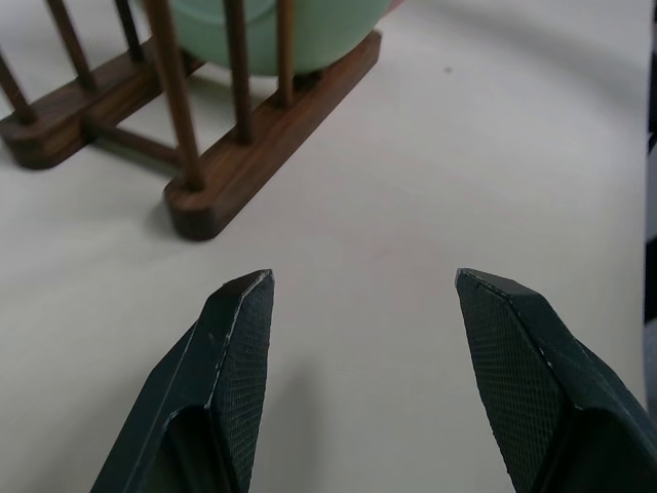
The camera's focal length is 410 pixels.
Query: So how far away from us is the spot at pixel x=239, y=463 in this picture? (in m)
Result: That's 0.068 m.
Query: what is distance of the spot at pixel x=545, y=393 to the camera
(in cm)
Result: Roughly 6.3 cm.
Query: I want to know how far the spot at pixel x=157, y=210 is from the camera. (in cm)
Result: The depth is 19.0 cm.
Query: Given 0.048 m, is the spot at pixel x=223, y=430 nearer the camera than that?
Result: no
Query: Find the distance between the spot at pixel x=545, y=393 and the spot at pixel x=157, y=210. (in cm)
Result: I'd say 17.6 cm.
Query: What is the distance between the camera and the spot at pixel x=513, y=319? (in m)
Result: That's 0.073 m.
